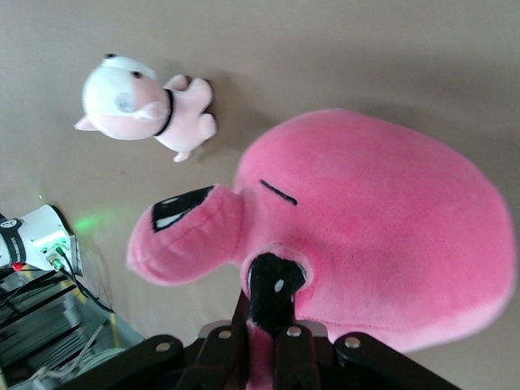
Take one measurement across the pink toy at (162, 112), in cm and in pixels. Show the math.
Actual span ≈ 18.9 cm
Edge pixels: (84, 90), (216, 128)
Span in pixels = √((216 − 84)² + (128 − 90)²) = 137 px
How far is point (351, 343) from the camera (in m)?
0.108
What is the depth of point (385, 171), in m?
0.211
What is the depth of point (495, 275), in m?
0.210
